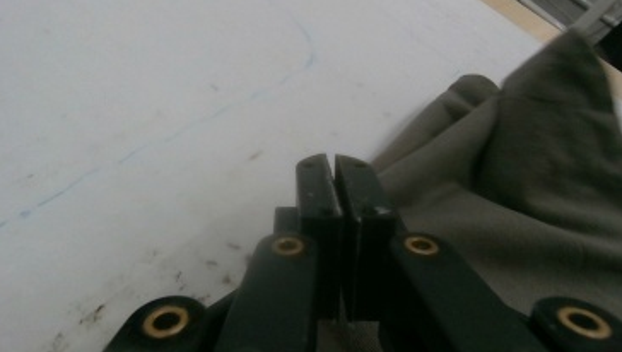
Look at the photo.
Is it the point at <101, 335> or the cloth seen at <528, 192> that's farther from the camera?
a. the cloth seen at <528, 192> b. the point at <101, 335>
a.

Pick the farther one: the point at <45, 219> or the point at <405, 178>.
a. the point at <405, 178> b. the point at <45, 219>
a.

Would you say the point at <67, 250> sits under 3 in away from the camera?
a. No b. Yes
a.

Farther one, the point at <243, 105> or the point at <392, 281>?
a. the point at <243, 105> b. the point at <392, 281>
a.

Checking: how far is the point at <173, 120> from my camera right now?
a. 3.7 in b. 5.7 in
b.

